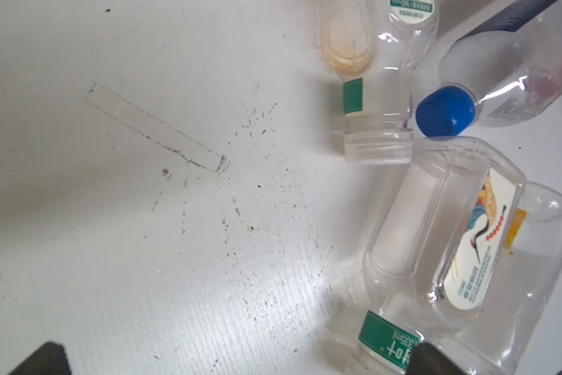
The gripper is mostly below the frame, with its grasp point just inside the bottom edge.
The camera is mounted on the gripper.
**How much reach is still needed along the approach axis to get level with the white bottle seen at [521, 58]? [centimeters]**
15.7

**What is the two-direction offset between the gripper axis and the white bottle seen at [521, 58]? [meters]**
right: 0.175; up: 0.046

